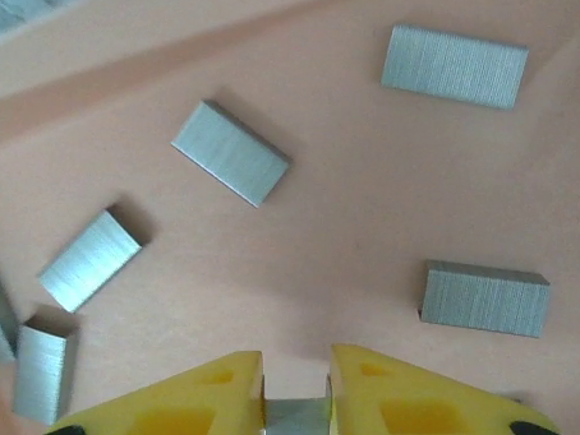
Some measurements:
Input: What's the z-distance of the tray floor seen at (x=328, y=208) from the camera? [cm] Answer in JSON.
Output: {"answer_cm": 11.3}
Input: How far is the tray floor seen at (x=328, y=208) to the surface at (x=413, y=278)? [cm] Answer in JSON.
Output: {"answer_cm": 2.5}
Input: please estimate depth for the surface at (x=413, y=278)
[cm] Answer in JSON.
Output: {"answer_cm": 11.5}
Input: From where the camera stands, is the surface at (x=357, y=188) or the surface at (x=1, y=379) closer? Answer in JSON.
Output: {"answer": "surface at (x=357, y=188)"}
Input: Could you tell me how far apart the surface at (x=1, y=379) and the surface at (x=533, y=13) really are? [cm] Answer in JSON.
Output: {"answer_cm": 15.7}
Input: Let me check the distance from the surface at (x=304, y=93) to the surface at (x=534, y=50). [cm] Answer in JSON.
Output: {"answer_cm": 4.8}
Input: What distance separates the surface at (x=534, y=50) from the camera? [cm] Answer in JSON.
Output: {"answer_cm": 9.8}
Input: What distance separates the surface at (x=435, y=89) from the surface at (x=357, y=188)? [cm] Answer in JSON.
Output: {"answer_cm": 2.7}
